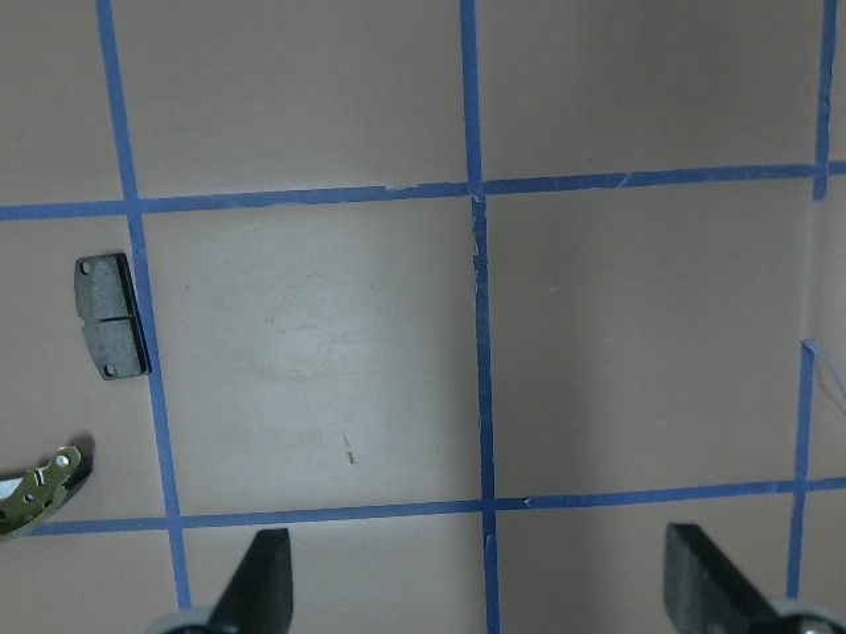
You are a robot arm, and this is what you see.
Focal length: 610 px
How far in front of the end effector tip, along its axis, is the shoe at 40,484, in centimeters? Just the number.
27.0
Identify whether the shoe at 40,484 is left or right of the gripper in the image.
left
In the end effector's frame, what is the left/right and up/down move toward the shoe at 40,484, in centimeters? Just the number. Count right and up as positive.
[-29.4, -9.3]
